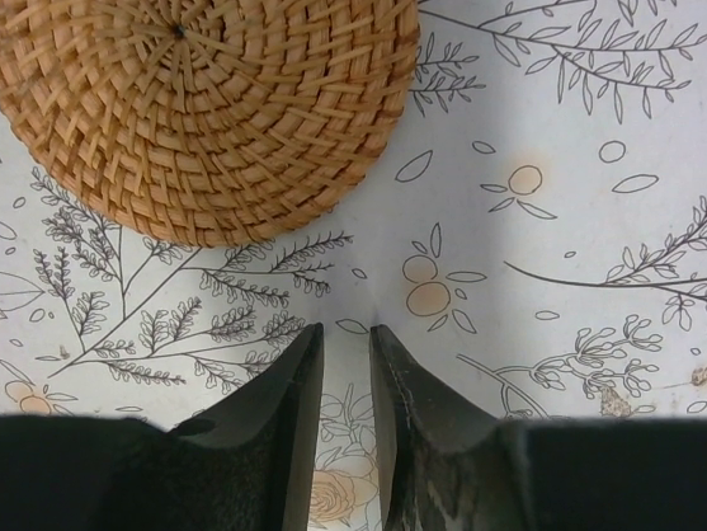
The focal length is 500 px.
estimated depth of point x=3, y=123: 0.130 meters
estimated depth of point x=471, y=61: 0.121 meters
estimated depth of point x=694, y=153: 0.127 meters
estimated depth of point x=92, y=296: 0.150 meters
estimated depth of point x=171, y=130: 0.125 meters
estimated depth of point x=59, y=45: 0.118 meters
